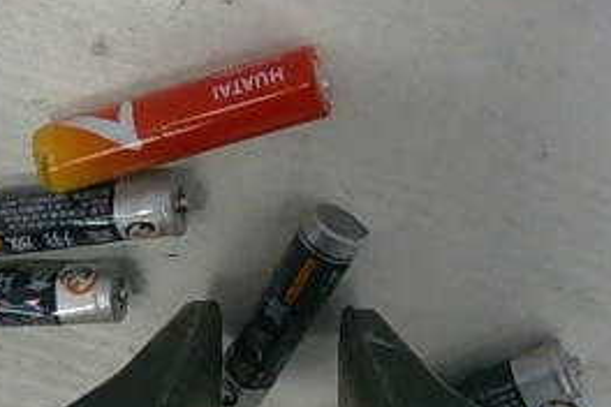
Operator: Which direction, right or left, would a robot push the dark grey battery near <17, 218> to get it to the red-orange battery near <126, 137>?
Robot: right
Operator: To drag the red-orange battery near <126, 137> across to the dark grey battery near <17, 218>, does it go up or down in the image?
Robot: down
